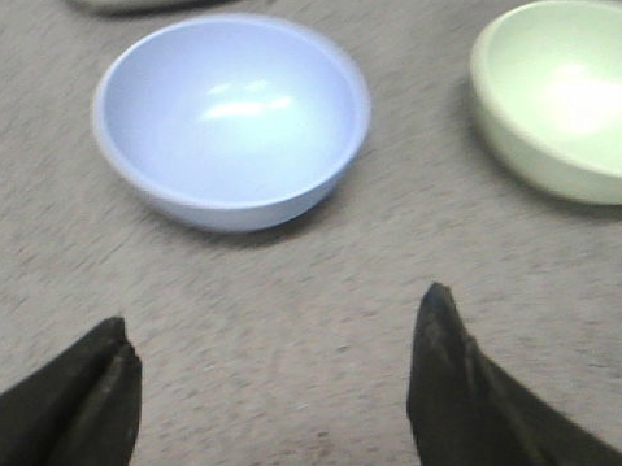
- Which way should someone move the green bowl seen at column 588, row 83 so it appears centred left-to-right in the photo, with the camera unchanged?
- left
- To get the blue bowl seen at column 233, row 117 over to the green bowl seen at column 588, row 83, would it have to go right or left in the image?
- right
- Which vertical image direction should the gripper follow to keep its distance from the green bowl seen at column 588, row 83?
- down
